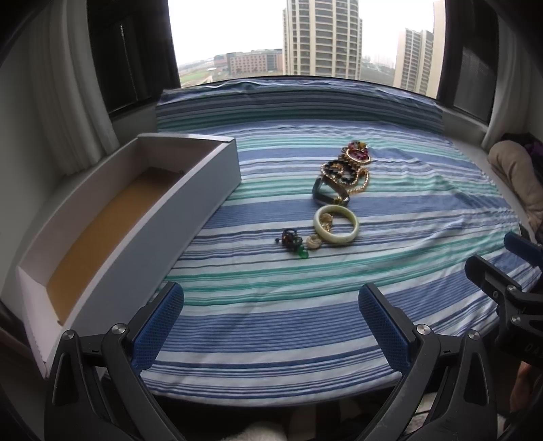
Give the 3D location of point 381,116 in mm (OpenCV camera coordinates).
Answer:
(425, -409, 639)

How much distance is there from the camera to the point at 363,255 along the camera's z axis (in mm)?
295

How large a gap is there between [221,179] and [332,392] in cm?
36.2

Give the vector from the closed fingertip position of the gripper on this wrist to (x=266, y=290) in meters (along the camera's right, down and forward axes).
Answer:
(-0.004, 0.054, 0.138)

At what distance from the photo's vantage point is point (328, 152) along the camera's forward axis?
496 mm

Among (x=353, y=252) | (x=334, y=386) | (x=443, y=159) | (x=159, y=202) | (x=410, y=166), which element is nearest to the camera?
(x=334, y=386)

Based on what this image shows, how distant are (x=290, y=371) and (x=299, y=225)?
222mm

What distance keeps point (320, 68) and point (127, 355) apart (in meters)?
0.972

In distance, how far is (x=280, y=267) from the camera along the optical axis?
291 mm

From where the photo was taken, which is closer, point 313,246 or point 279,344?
point 279,344

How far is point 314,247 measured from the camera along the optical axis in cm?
30.7

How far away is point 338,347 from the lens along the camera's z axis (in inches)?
8.25

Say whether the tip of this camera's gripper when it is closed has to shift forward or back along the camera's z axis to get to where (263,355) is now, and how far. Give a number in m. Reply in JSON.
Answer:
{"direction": "forward", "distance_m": 0.079}

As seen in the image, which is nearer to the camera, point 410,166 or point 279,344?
point 279,344

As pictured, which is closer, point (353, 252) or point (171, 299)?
point (171, 299)

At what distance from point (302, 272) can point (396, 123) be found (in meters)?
0.745

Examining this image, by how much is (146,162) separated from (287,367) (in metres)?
0.569

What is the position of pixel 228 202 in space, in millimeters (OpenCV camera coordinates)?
(-78, -41, 387)

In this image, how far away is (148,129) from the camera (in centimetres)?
65.3

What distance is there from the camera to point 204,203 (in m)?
0.331

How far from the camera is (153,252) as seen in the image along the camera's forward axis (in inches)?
9.83

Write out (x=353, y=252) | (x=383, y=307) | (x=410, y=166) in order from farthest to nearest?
(x=410, y=166), (x=353, y=252), (x=383, y=307)

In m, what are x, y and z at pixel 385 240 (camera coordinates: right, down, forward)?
(0.193, 0.027, 0.309)

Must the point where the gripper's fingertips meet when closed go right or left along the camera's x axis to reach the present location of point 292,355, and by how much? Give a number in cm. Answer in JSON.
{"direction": "right", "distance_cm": 2.7}

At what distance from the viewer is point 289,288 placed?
269 mm

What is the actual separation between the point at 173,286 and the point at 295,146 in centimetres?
49.4

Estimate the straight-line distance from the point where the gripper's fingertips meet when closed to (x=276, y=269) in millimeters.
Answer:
161
